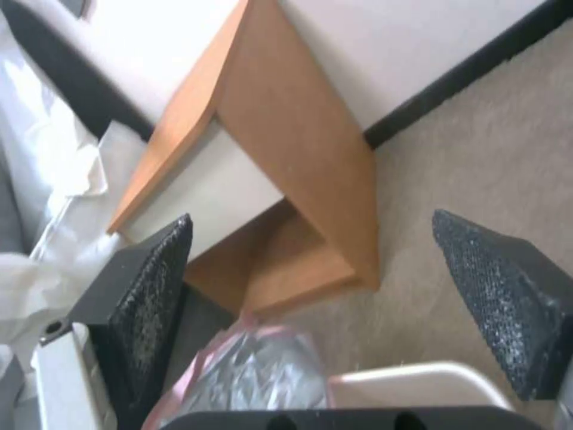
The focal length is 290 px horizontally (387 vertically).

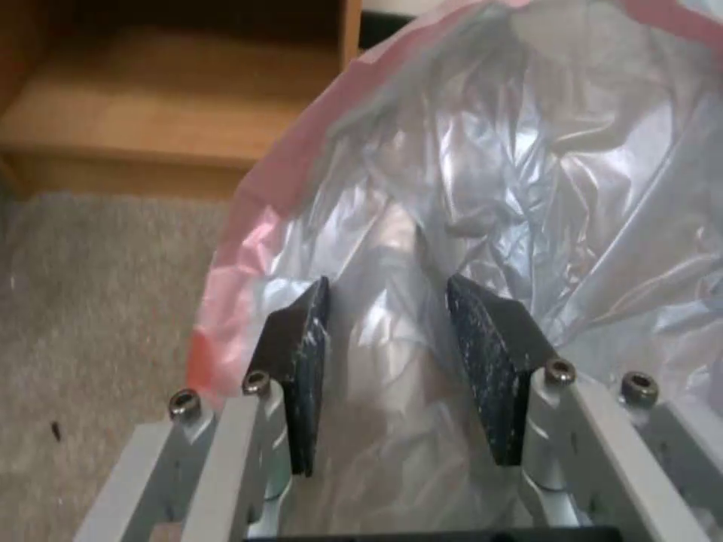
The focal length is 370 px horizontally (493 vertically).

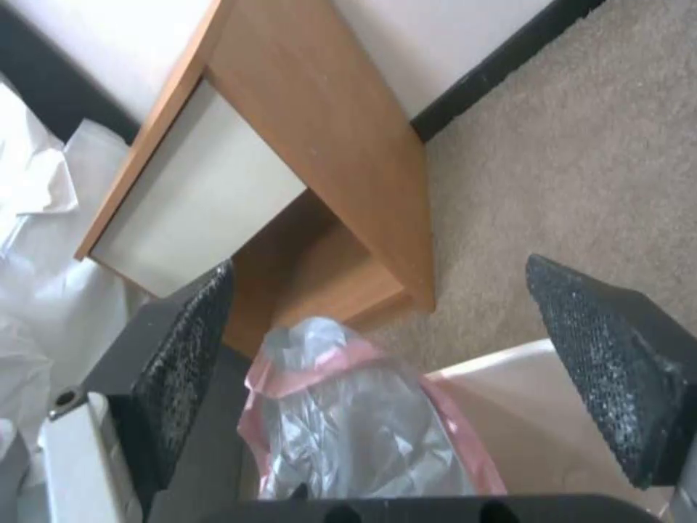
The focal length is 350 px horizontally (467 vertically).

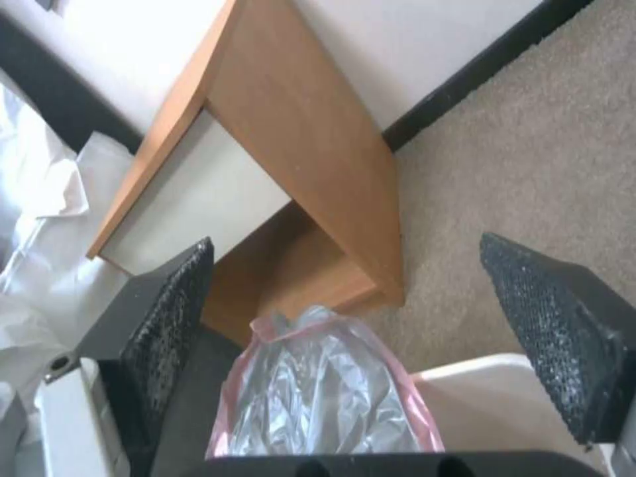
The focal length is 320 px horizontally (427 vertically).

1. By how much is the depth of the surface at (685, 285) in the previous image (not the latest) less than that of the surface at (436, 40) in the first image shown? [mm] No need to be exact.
242
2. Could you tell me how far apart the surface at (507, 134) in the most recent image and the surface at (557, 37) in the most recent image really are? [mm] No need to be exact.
173
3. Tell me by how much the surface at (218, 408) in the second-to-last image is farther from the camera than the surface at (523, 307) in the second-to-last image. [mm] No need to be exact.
299
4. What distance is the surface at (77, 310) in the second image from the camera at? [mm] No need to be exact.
389
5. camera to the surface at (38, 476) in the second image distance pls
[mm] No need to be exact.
321
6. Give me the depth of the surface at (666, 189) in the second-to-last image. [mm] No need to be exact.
432
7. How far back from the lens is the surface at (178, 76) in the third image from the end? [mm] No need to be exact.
491
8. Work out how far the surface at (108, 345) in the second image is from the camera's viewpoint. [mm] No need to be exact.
379
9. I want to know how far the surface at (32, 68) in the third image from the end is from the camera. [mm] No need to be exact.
441
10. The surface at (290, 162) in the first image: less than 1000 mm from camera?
yes
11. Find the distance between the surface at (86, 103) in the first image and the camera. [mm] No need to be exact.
768
